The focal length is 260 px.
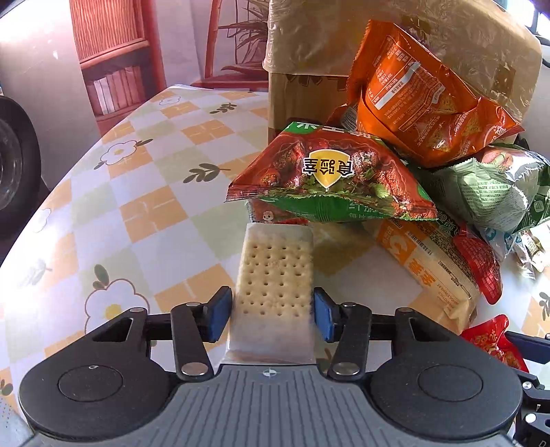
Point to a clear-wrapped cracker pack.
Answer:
(275, 275)

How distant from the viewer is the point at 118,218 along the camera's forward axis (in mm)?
206

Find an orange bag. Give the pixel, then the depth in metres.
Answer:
(423, 100), 0.111 metres

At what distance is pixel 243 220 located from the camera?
206mm

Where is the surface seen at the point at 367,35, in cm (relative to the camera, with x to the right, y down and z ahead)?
(4.9, -10.0, 9.6)

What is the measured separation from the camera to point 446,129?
0.122 meters

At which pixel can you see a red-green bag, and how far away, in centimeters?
(330, 179), 12.8 centimeters

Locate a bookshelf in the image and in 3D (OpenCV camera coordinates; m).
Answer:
[113,58], at (-0.358, -0.395, 0.407)

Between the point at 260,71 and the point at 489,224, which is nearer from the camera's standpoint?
the point at 489,224

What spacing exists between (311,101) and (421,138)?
112mm

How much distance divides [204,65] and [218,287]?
1.957 ft

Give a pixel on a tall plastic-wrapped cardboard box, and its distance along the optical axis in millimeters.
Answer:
[321,40], 164 millimeters

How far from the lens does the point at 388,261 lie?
0.173 meters

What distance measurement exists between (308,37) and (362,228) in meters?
0.162

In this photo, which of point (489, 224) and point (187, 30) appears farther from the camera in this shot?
point (187, 30)

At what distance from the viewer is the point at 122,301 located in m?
0.151

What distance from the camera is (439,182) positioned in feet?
0.534

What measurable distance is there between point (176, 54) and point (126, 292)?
0.573 m

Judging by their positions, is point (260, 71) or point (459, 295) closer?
point (459, 295)

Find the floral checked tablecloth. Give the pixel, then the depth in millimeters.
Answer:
[144, 206], 218 millimeters

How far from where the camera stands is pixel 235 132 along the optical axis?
1.011 ft

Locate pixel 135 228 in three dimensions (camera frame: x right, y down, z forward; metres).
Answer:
(-0.115, -0.003, 0.199)

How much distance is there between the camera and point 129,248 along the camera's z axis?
0.601ft
